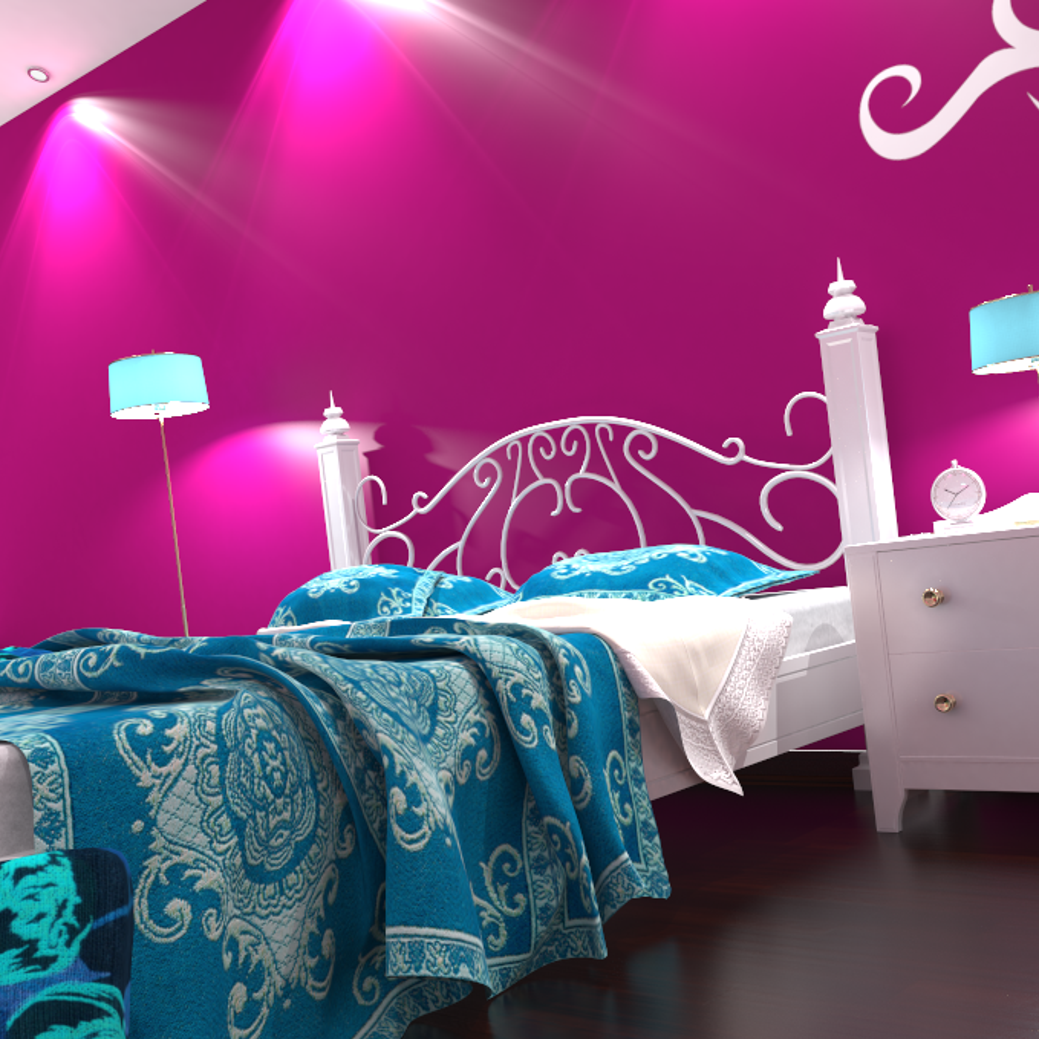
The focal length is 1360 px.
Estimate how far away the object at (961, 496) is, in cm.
264.7
